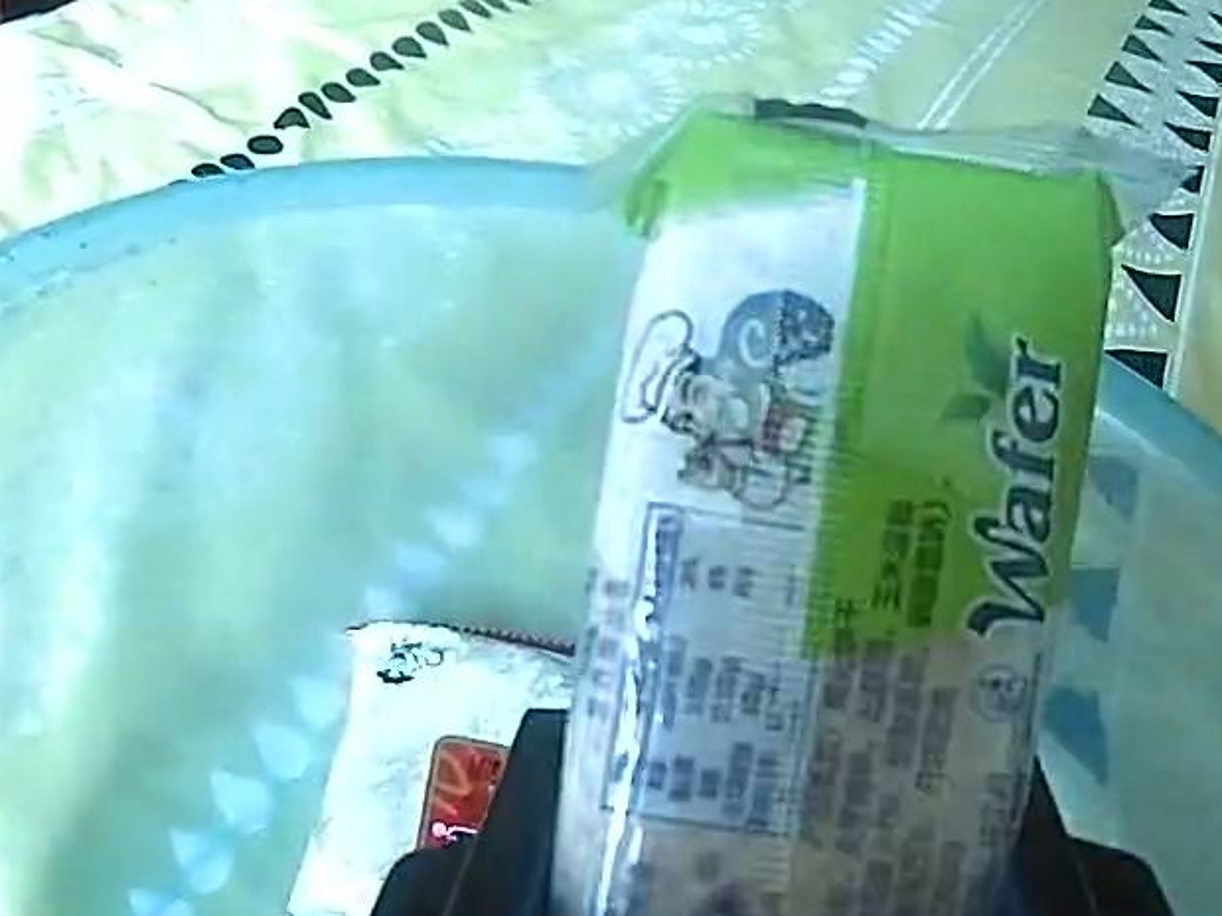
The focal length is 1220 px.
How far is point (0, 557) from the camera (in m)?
0.25
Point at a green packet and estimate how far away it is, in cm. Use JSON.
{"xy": [865, 324], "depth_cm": 9.4}
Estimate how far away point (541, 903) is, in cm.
9.3
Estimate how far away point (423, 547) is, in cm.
30.5
